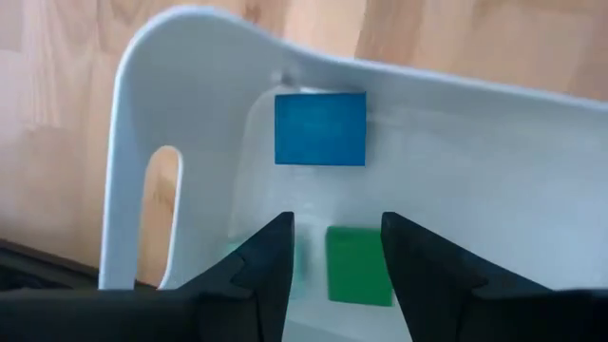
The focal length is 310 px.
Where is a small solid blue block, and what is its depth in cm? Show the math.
Pixel: (319, 119)
Edge pixels: (275, 129), (365, 129)
Size in pixels = 365 - 275 = 90 px
True size ~ 3.9 cm
Distance from the camera = focal length * true size / size in pixels = 310 * 3.9 / 90 = 13.4 cm
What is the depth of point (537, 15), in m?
0.130
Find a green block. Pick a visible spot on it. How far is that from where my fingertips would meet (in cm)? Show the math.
Where the fingertips would meet: pixel (334, 228), depth ~ 11.0 cm
Green block: pixel (357, 275), depth ~ 14.4 cm
Forward = object depth - fingertip depth = 14.4 - 11.0 = 3.4 cm
Right of the fingertips ~ 1.4 cm
Down from the fingertips ~ 2.8 cm
Distance = sqrt(forward**2 + right**2 + down**2) = sqrt(3.4**2 + 1.4**2 + 2.8**2) = 4.6 cm
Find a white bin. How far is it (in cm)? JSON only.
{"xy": [486, 157], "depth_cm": 14.2}
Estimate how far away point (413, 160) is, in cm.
14.8
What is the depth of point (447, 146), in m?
0.144
